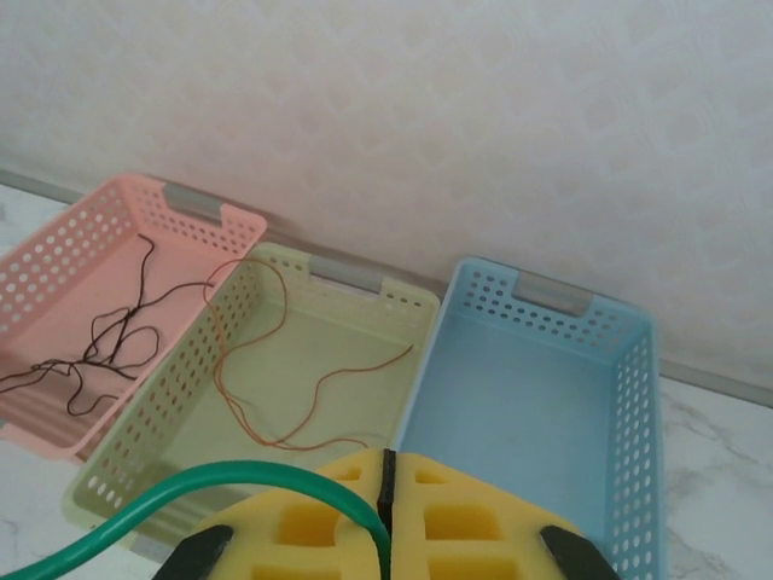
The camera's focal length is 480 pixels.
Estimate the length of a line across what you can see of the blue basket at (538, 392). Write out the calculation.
Real size ≈ 22.9 cm
Edges: (420, 373), (662, 453)
Apparent size = √((662 - 420)² + (453 - 373)²) = 255 px
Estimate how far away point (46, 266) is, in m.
0.506
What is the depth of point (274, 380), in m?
0.491
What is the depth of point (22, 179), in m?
0.669
